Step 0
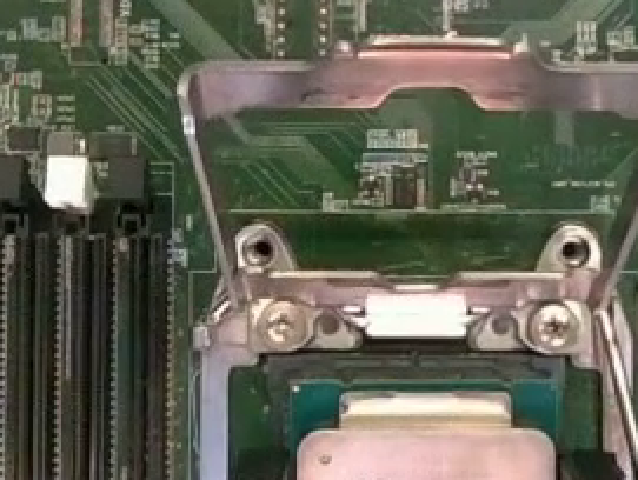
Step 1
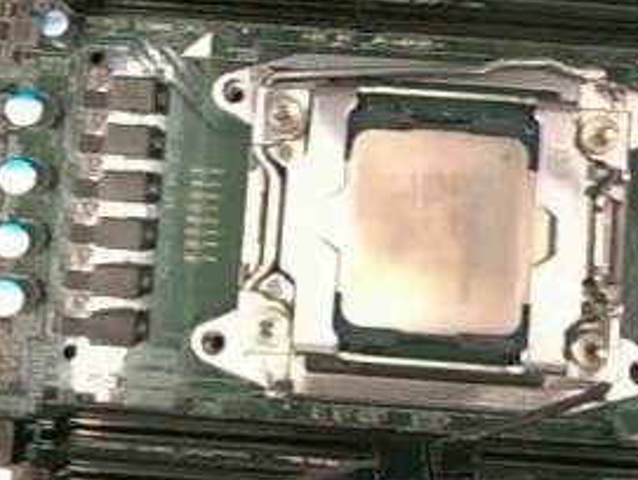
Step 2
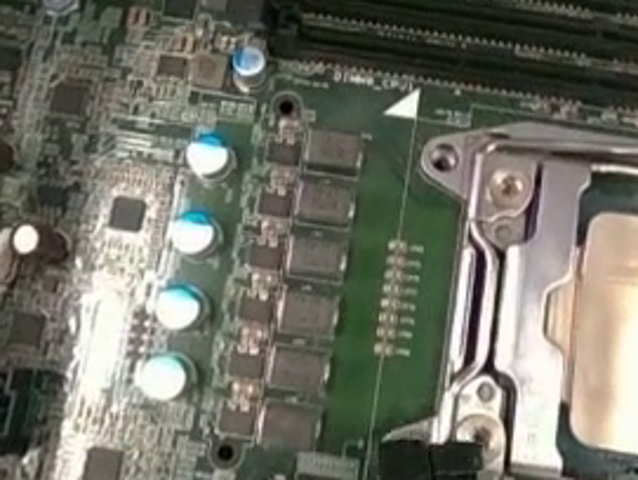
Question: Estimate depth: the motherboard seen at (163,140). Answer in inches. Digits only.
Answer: 7.2

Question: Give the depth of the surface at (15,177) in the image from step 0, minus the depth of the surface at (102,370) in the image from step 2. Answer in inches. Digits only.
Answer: -1.0

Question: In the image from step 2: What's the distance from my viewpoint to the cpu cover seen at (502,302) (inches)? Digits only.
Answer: 6.8

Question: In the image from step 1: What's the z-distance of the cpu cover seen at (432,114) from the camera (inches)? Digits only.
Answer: 8.1

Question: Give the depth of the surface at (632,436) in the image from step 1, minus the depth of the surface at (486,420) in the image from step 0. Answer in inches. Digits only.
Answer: 2.0

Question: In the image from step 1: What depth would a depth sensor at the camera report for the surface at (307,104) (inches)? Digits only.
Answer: 8.0

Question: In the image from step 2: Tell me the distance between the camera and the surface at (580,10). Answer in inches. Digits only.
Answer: 7.3

